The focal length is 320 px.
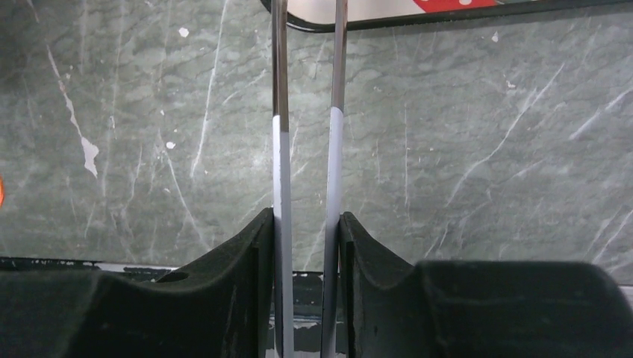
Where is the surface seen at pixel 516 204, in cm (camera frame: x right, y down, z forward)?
(16.3, 2.3, 27.0)

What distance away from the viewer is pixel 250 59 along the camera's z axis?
24.3cm

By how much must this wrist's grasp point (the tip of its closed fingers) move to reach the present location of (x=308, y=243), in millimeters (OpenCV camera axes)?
(-7, 44, 161)

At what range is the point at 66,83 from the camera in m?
0.267

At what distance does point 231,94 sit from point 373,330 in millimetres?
231

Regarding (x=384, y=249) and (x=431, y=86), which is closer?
(x=384, y=249)

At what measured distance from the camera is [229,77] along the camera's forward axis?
0.251 meters

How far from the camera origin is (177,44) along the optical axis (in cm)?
24.5

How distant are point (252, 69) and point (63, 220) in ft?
0.868

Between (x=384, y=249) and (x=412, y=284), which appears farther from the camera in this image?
(x=384, y=249)

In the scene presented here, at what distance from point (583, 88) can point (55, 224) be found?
491 mm

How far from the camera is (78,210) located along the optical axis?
1.065ft

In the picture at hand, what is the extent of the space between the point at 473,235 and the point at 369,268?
0.798 ft

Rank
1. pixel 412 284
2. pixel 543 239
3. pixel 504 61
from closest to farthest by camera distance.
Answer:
pixel 412 284 < pixel 504 61 < pixel 543 239

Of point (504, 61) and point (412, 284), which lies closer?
point (412, 284)

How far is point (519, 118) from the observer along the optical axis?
0.241m

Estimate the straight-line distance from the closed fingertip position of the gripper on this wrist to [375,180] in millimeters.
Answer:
136

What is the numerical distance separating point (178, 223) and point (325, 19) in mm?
232

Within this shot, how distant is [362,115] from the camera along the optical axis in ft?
0.829

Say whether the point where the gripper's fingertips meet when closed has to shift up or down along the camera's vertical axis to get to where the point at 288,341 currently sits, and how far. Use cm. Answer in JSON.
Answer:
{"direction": "down", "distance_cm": 5.3}

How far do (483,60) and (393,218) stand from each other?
0.471ft

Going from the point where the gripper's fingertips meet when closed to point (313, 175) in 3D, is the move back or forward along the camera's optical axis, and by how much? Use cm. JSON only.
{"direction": "forward", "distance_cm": 13.0}

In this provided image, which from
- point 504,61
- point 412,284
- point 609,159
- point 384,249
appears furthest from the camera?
point 609,159

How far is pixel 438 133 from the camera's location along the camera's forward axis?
25.2cm

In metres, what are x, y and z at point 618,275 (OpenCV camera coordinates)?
(0.267, 0.088, 0.289)

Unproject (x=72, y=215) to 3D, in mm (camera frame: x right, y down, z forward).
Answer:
(-256, 39, 328)

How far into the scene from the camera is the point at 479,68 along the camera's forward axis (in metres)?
0.229
